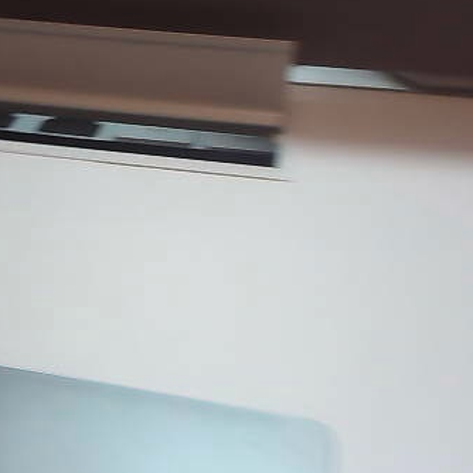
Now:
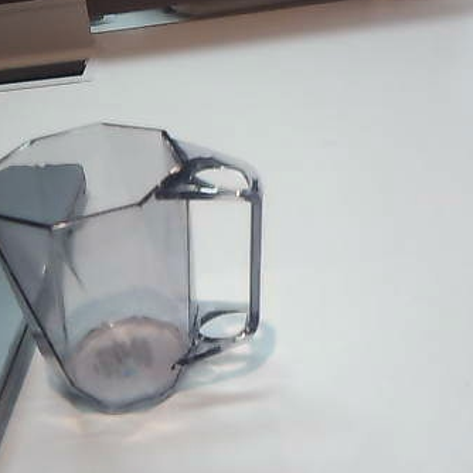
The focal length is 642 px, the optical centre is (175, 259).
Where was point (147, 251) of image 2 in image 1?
out of view
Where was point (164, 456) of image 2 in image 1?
out of view
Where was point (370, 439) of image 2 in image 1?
out of view
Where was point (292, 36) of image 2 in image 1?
out of view
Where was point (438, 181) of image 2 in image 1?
out of view
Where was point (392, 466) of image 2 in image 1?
out of view
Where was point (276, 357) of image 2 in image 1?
out of view
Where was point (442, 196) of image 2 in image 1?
out of view
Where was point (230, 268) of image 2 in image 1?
out of view
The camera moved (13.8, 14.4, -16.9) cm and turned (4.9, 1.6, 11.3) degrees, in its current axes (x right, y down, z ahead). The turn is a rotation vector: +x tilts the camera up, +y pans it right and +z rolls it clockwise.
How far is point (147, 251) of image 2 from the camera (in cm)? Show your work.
In image 1: out of view, so can't triangulate
Estimated depth ≈ 23.3 cm
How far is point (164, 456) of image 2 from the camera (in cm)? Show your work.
In image 1: out of view, so can't triangulate
Estimated depth ≈ 25.5 cm
